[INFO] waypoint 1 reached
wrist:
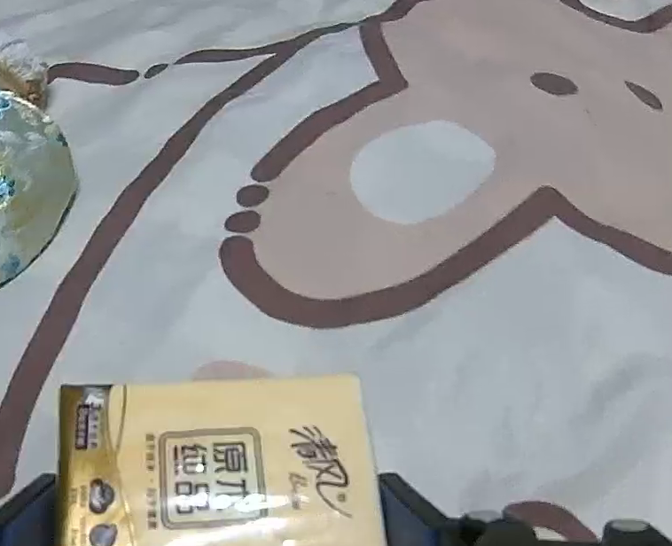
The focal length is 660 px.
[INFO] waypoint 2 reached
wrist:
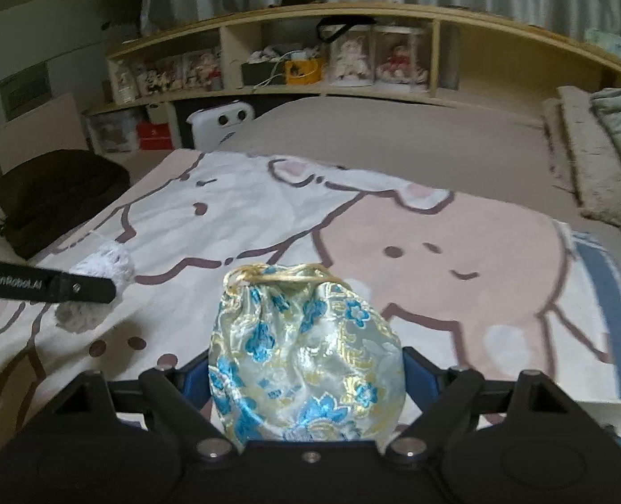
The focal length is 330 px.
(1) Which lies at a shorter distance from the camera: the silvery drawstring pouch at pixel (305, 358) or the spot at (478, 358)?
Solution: the silvery drawstring pouch at pixel (305, 358)
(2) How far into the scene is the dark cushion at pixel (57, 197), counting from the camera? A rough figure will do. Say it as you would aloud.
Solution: eighty-three centimetres
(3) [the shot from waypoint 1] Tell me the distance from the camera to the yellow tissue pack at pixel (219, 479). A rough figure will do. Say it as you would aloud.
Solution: twelve centimetres
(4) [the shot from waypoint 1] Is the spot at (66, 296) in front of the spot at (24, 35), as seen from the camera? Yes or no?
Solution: yes
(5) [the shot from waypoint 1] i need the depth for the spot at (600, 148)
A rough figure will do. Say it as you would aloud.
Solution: twenty-six centimetres
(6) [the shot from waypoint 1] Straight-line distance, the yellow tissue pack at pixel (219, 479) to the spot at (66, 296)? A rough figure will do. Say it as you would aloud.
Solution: eleven centimetres
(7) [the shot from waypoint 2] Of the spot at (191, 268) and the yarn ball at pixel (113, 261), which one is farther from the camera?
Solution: the spot at (191, 268)
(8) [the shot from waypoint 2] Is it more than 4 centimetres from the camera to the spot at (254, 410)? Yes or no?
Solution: yes
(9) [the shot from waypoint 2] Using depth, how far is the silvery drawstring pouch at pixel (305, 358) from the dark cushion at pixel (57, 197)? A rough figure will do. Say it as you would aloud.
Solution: one hundred eleven centimetres
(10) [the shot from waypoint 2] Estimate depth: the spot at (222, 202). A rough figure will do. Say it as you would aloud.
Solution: forty-eight centimetres
